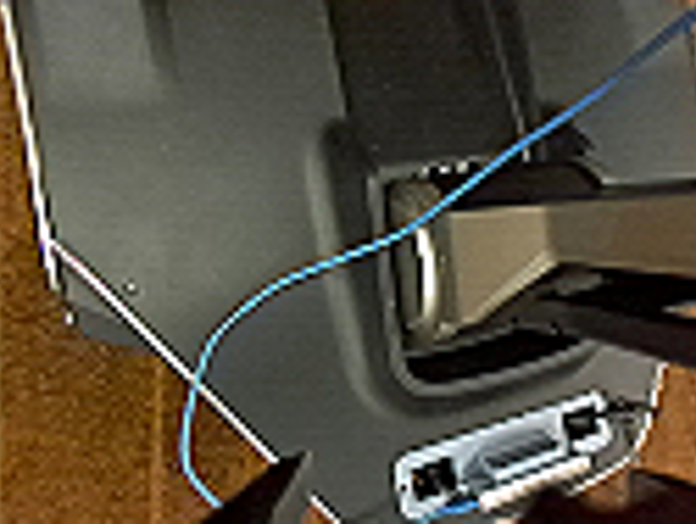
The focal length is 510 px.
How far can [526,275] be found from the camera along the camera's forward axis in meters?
0.271

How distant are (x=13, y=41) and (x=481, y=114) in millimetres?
372

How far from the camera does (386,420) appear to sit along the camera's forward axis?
43.7 centimetres

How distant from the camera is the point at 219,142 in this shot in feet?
1.304

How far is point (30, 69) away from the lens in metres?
0.363

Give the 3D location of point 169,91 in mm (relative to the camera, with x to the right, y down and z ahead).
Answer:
(-132, -127, 388)

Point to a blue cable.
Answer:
[375,248]

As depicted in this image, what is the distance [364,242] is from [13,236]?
45.5cm

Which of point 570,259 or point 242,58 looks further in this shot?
point 242,58

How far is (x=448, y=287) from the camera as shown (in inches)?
12.93

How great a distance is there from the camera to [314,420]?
423mm

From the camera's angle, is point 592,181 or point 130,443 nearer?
point 592,181

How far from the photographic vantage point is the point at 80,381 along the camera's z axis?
25.75 inches

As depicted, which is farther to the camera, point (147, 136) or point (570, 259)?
point (147, 136)

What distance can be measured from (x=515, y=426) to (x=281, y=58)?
384 mm

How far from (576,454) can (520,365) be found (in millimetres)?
137

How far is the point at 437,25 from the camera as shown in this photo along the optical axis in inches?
18.65

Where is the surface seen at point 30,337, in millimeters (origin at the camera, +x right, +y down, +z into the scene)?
(-378, 90, 633)
